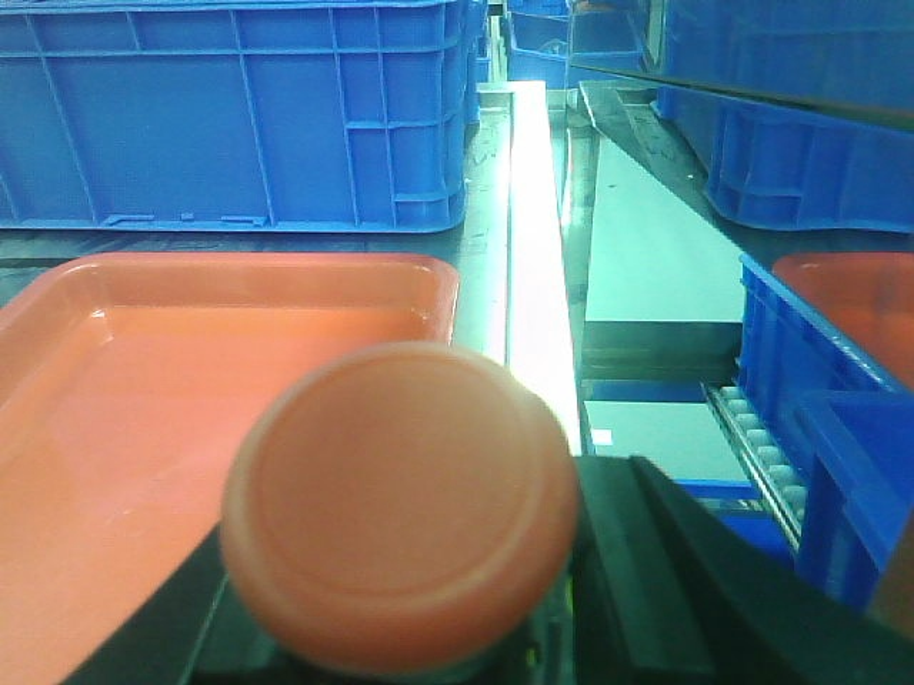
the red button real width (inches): 1.5
